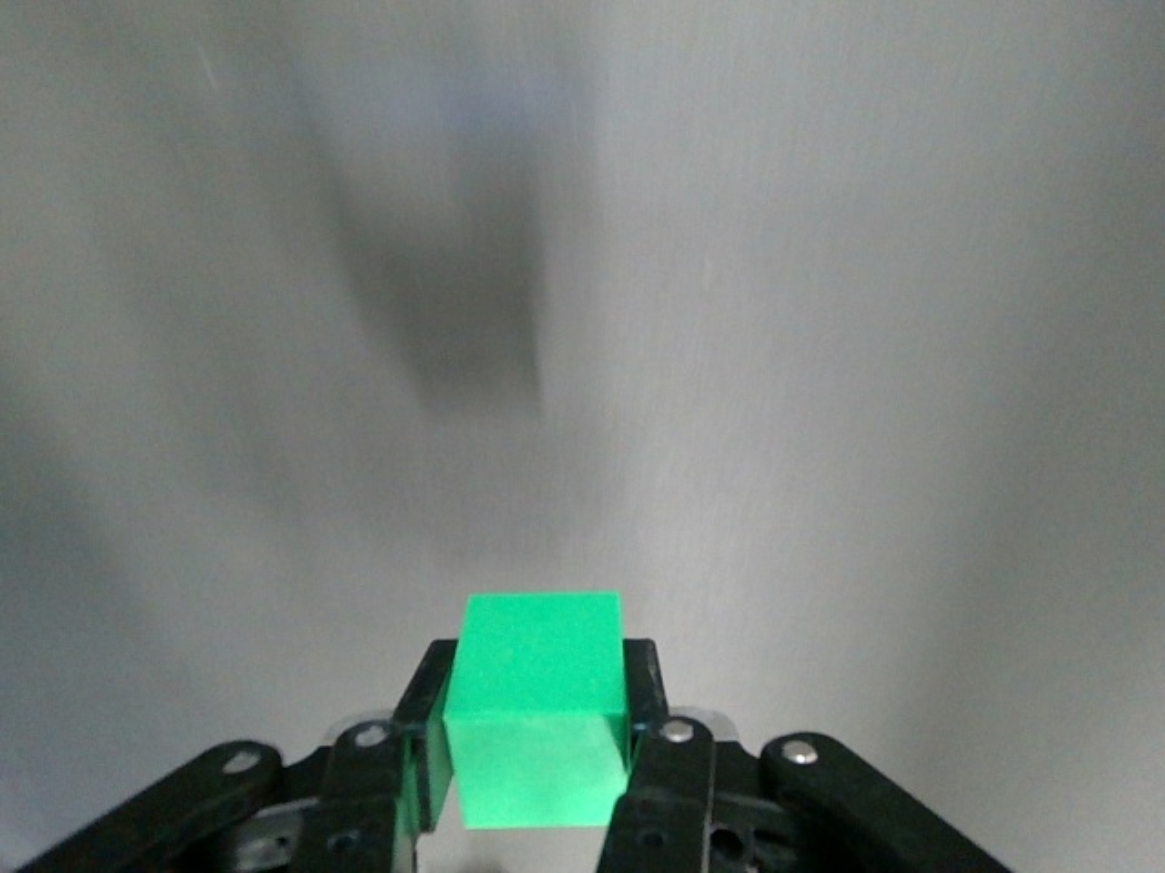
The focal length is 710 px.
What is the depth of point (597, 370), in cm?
21.8
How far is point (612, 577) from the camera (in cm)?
26.0
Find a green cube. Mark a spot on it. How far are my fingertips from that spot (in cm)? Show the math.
Where the fingertips would meet: pixel (543, 710), depth ≈ 16.4 cm
Green cube: pixel (541, 708), depth ≈ 12.8 cm
Ahead = object depth − fingertip depth = 12.8 − 16.4 = -3.6 cm
Right of the fingertips ≈ 0.2 cm
Down from the fingertips ≈ -1.4 cm
Total distance = √(ahead² + right² + down²) = √((-3.6)² + 0.2² + (-1.4)²) = 3.9 cm
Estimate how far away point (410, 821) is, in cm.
11.0
